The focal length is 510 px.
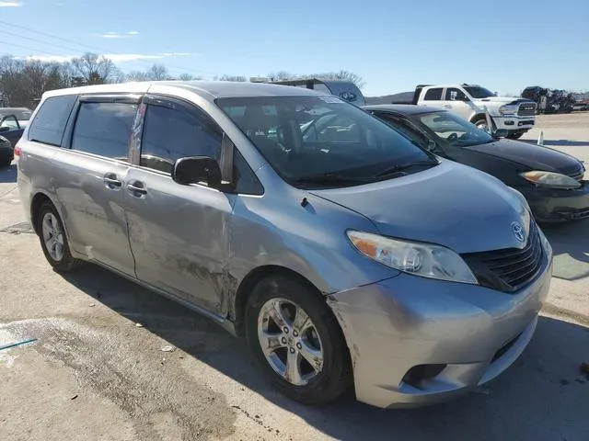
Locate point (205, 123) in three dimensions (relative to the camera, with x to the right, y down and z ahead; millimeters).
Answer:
(-580, -634, 3305)

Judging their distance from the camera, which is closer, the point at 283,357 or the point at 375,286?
the point at 375,286

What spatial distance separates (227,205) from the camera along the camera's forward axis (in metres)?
3.03

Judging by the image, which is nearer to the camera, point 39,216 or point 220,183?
point 220,183

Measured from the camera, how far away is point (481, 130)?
23.5 feet

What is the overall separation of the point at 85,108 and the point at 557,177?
5043mm

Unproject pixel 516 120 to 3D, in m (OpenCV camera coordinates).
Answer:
(7.81, -3.51, 17.80)

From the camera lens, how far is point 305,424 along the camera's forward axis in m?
2.74

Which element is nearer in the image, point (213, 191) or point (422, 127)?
point (213, 191)

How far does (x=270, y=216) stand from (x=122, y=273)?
1826mm

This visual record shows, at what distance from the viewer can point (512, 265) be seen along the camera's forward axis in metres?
2.65

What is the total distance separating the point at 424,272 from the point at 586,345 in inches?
71.6

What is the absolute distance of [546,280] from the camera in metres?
2.91

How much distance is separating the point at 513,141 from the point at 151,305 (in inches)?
210

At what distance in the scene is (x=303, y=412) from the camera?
2838 mm

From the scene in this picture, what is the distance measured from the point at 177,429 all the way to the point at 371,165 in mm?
1952

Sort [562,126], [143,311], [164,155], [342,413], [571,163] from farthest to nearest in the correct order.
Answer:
[562,126], [571,163], [143,311], [164,155], [342,413]

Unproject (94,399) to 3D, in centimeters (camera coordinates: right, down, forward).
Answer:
(-120, 107, 304)

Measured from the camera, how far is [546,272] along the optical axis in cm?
294

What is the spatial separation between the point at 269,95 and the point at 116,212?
57.0 inches

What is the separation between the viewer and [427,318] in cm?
233

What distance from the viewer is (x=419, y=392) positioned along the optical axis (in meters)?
2.45

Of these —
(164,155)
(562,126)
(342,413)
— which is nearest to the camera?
(342,413)
